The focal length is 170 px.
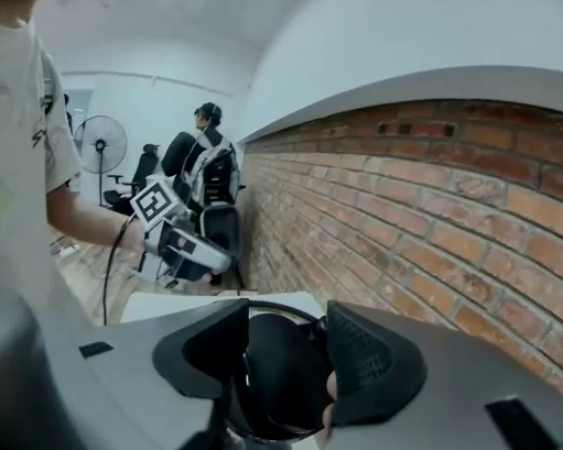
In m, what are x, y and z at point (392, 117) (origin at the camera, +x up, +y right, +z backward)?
(0.308, 0.314, -0.368)

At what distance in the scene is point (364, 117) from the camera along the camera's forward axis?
0.464 metres

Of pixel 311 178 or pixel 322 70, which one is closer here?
pixel 322 70

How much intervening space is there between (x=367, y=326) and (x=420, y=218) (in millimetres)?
369

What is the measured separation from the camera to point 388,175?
38.5 centimetres

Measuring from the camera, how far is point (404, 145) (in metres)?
0.342

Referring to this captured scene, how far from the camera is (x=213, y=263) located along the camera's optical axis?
0.245m

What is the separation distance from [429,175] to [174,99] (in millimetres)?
3321

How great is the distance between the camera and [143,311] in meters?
0.354

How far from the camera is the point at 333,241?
54.8 cm

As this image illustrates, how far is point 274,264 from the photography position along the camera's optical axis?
0.939 m

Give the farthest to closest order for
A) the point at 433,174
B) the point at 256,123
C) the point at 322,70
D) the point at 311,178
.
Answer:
the point at 256,123
the point at 311,178
the point at 322,70
the point at 433,174

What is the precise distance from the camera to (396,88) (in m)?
0.262

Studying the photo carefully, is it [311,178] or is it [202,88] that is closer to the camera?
[311,178]

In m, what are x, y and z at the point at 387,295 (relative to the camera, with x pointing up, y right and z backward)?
(-0.175, 0.257, -0.349)

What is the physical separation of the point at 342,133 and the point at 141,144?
10.522 feet

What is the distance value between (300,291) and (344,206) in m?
0.401

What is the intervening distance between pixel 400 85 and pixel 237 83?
288.0cm

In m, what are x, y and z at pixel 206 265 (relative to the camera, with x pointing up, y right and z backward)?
(-0.063, -0.116, -0.244)

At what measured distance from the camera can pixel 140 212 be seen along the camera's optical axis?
0.719 feet

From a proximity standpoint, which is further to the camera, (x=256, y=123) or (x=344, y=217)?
(x=256, y=123)

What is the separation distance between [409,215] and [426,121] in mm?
239

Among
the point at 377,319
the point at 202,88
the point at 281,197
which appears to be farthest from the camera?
the point at 202,88
